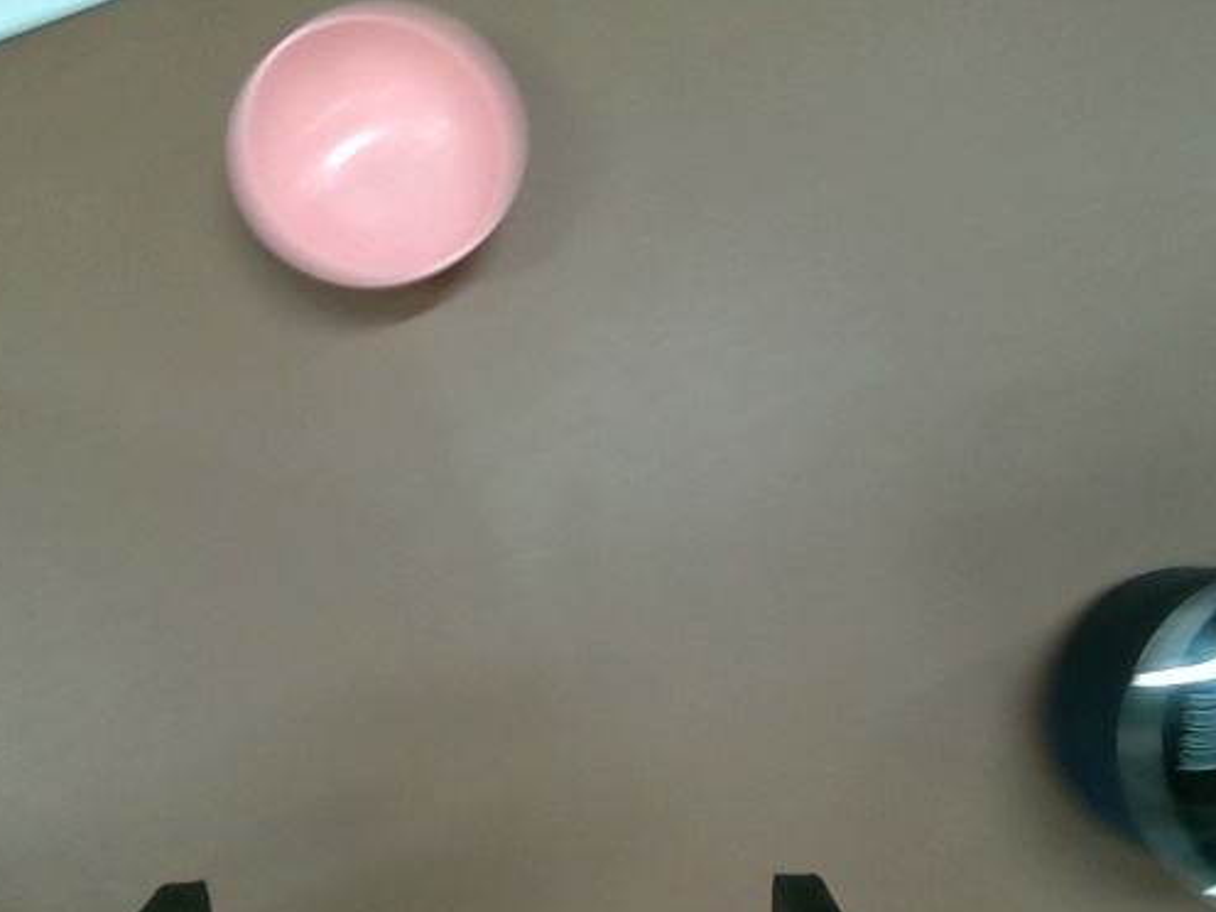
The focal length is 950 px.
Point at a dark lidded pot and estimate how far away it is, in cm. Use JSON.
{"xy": [1214, 768], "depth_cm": 42.9}
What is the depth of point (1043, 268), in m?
0.53
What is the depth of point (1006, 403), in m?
0.52
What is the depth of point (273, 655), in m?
0.51
